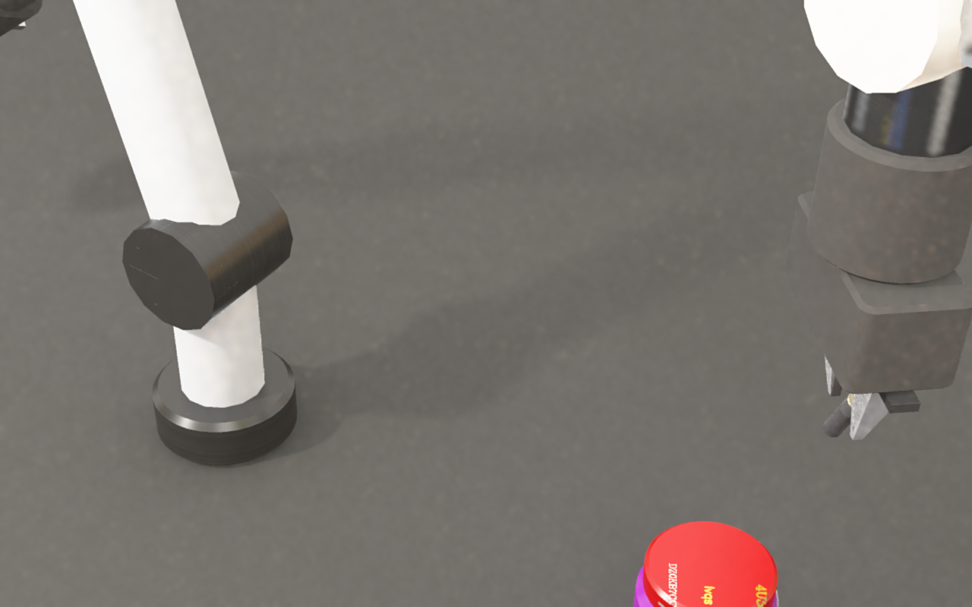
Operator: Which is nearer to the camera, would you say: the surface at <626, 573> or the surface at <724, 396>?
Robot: The surface at <626, 573>.
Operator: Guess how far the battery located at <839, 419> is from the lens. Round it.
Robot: Approx. 31 in.
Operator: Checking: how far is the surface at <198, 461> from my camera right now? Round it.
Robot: Approx. 36 in.
